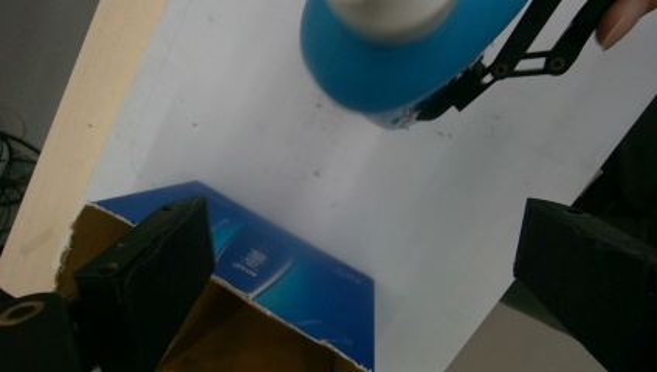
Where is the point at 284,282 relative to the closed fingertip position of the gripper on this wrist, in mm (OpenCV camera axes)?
(-48, 76, 177)

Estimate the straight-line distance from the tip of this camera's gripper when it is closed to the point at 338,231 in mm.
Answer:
288

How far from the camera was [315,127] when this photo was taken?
0.382 metres

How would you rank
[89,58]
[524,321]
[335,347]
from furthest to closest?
[524,321] → [89,58] → [335,347]

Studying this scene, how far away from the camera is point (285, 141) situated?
38.9 centimetres

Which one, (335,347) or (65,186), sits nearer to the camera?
(335,347)

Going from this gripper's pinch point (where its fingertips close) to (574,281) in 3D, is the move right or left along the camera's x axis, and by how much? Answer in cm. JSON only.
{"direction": "right", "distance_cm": 4.5}

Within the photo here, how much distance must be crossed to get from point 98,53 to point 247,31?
202 millimetres

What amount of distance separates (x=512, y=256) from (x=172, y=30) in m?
0.467

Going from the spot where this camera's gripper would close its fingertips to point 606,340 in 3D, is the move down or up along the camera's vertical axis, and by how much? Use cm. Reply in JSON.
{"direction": "down", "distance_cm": 2.3}

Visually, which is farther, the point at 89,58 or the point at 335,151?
the point at 89,58

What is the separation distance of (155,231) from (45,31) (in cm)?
164.5

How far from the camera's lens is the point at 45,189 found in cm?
45.7

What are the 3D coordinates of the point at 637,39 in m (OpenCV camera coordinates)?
(0.307, -0.146, 0.334)

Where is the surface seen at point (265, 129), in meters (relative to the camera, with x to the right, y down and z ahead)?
(-0.073, -0.066, 0.389)

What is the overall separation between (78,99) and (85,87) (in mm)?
20

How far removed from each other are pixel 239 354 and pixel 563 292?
310 millimetres

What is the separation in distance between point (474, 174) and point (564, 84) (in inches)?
5.02

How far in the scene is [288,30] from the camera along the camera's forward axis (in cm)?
36.9

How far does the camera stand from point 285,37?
37.1 centimetres

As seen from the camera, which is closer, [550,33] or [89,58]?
[550,33]

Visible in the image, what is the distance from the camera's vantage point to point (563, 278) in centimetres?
7.8

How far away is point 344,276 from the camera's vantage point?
366 mm

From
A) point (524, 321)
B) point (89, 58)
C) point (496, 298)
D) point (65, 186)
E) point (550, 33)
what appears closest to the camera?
point (550, 33)

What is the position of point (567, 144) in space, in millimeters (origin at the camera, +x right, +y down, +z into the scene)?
(255, -44, 356)

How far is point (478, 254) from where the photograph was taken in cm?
38.5

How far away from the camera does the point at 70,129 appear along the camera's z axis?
439 mm
